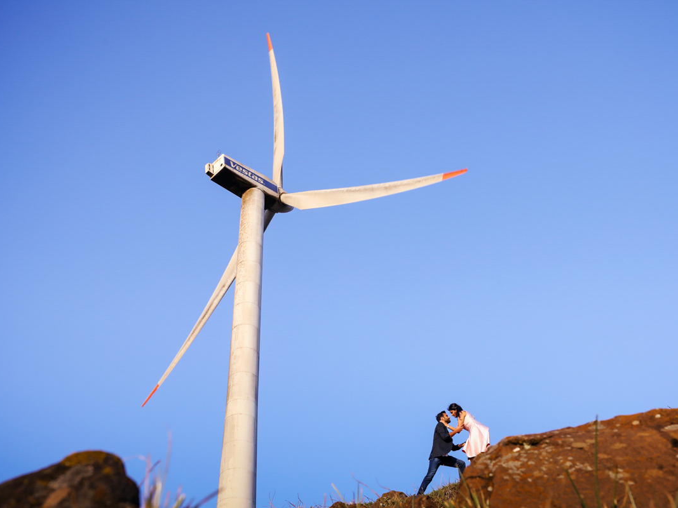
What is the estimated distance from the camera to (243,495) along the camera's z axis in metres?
11.6

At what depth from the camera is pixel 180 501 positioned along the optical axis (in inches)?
158

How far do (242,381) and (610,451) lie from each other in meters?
9.46

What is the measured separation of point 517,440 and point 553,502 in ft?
5.40

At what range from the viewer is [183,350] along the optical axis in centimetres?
1759

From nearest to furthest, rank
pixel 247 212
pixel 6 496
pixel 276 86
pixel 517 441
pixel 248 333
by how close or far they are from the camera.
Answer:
1. pixel 6 496
2. pixel 517 441
3. pixel 248 333
4. pixel 247 212
5. pixel 276 86

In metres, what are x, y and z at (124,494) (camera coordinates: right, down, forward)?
(-1.67, 1.87, 3.92)

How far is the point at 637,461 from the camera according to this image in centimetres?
558

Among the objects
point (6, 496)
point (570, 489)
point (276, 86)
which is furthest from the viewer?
point (276, 86)

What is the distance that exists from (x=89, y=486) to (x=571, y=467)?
4.88 meters

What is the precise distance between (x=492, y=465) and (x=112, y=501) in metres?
4.55

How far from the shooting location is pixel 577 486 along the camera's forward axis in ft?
17.6

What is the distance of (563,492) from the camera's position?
17.4 feet

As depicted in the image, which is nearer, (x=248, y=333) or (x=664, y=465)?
(x=664, y=465)

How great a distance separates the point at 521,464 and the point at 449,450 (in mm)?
6350

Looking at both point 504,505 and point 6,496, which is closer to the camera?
point 6,496

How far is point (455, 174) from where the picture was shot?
658 inches

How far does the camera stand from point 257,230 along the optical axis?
16.8 meters

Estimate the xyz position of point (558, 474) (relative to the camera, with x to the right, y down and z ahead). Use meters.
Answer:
(2.38, 2.41, 5.66)

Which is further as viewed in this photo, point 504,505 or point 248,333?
point 248,333

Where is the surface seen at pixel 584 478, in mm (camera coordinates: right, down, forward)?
(2577, 2359, 5463)

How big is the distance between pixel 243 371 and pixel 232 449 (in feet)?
6.61

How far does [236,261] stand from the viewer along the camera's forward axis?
16.9m
